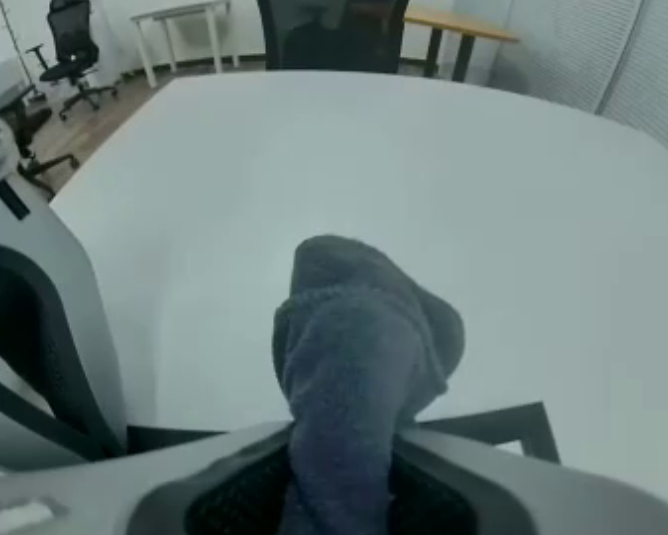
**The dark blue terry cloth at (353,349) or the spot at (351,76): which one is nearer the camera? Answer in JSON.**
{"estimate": "dark blue terry cloth at (353,349)"}

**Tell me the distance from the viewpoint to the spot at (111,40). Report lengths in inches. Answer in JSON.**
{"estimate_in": 96.8}

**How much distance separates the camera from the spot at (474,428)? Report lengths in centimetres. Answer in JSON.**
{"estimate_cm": 11.6}

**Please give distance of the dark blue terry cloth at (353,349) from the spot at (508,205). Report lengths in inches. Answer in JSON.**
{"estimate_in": 8.1}

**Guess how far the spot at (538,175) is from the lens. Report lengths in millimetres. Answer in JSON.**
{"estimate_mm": 259}

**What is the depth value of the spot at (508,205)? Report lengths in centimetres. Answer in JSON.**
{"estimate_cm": 22.4}

